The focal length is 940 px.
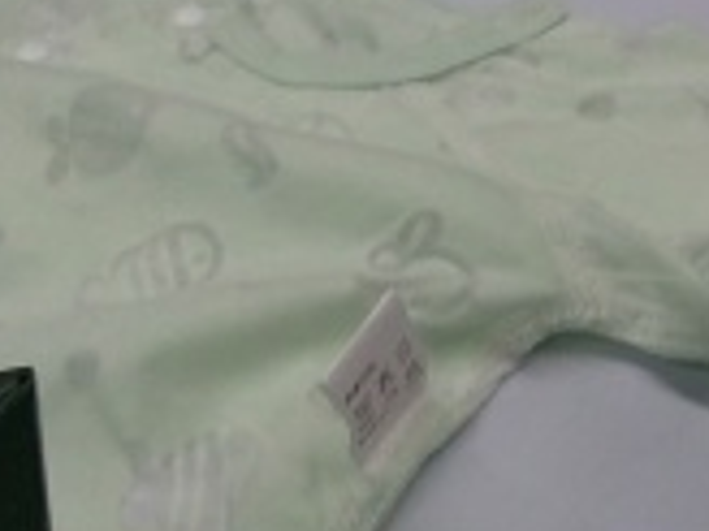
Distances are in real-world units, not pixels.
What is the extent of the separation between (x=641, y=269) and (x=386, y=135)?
0.08m

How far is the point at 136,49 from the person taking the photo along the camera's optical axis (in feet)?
0.88

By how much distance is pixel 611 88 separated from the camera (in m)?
0.22

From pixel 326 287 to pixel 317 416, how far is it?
25 millimetres

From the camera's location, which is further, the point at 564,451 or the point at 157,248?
the point at 157,248

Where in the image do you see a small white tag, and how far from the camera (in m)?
(373, 377), 0.149 m

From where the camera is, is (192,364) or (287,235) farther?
(287,235)

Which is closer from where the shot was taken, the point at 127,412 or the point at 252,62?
the point at 127,412

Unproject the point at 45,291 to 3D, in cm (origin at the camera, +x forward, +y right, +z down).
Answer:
(20.3, -6.7, 0.6)

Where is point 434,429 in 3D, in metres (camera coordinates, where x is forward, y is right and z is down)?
(0.165, 0.014, 0.029)

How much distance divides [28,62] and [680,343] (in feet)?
0.61

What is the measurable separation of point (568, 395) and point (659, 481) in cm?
2.3

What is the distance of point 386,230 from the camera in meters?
0.18

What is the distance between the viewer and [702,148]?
0.20 meters

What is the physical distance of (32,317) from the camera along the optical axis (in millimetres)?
196

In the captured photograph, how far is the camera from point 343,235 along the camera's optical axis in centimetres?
18.9

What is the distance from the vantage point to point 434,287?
17.3 centimetres

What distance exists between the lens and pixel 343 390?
0.14m
